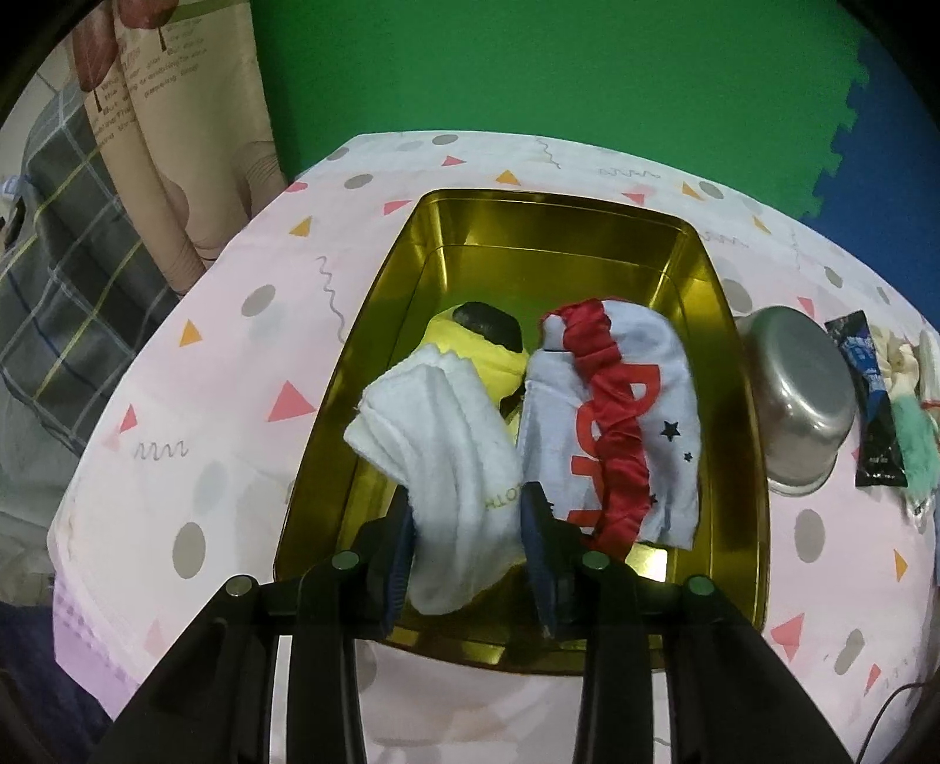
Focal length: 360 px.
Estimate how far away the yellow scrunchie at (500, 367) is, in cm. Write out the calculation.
Physical span ≈ 4.9 cm
Opposite edges: (435, 316), (519, 385)
Span in pixels = √((519 - 435)² + (385 - 316)²) = 109 px
Depth = focal length · physical span / span in pixels = 360 · 4.9 / 109 = 16.2 cm
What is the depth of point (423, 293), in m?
0.212
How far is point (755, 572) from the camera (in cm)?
9.0
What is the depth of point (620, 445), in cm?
13.7
